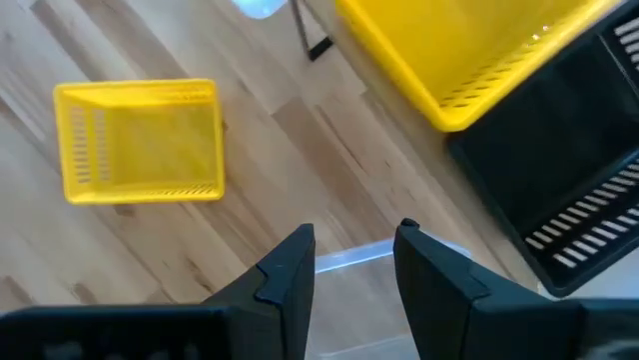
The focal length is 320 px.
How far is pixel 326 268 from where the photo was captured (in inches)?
15.12

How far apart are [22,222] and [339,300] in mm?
377

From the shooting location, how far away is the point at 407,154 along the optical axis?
14.72 inches

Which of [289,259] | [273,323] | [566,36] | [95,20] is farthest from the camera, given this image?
[95,20]

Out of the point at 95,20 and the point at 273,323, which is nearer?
the point at 273,323

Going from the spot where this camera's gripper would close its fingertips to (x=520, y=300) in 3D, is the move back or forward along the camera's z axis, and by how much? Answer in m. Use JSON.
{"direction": "back", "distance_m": 0.050}

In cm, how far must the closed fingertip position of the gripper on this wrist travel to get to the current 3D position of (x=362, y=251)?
28.3

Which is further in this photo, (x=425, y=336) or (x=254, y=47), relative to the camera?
(x=254, y=47)

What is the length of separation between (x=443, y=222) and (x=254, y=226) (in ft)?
0.731

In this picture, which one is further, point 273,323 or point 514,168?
point 514,168

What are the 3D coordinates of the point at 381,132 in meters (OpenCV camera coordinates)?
(0.066, -0.055, 0.370)

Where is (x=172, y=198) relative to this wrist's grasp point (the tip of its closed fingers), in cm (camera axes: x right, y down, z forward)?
(-15.8, -0.1, 20.3)

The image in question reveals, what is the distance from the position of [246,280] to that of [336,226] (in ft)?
1.037

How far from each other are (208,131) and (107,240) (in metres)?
0.174

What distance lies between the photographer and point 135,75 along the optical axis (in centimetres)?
35.3

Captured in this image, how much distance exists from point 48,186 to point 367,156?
1.195 ft

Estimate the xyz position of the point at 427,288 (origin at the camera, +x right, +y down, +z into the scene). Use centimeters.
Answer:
(2.5, 2.6, 7.7)

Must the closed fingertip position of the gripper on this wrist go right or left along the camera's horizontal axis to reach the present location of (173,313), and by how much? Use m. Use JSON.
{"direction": "left", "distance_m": 0.027}

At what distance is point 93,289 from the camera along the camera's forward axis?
0.376m

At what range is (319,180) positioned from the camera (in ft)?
1.222

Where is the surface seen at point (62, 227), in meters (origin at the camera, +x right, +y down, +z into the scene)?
(-0.301, 0.053, 0.368)

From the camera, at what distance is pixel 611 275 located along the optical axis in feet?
1.292

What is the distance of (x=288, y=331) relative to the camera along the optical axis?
0.206ft

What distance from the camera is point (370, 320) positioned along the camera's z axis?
393mm

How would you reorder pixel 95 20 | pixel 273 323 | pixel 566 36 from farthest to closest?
pixel 95 20
pixel 566 36
pixel 273 323

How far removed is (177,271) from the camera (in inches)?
14.86

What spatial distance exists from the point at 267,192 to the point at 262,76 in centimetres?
12.9
